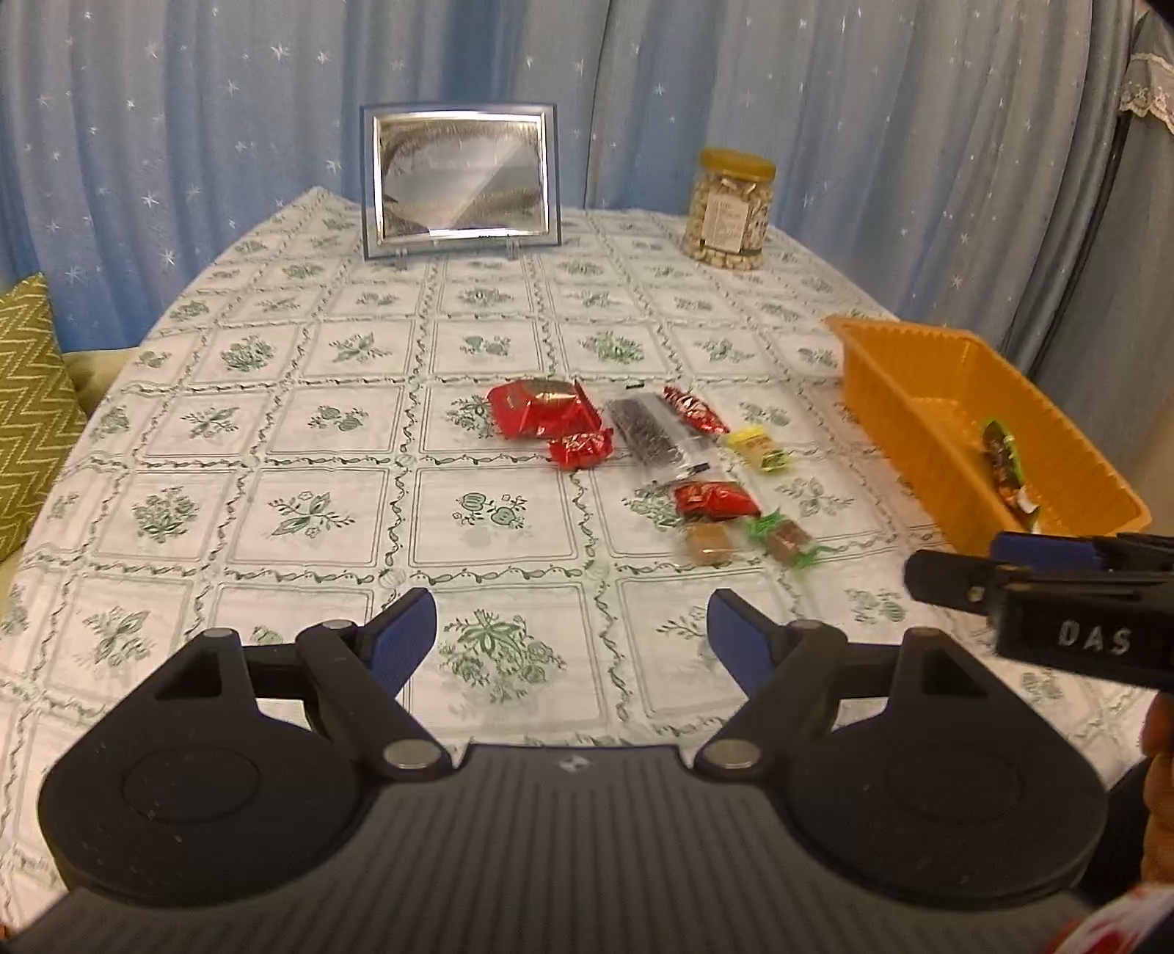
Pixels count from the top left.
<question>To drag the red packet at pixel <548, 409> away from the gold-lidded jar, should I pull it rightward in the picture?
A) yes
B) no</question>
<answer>B</answer>
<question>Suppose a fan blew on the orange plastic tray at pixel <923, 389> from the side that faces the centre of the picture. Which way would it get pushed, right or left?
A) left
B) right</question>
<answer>B</answer>
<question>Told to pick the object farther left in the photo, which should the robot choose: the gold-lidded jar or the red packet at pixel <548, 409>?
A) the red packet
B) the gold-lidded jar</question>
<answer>A</answer>
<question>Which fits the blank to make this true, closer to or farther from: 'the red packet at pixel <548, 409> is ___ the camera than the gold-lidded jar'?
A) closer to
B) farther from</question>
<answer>A</answer>
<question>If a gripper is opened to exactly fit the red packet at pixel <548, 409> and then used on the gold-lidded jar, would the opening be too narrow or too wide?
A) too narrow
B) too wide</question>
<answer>A</answer>
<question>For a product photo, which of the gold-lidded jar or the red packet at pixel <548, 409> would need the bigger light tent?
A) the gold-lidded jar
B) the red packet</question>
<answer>A</answer>
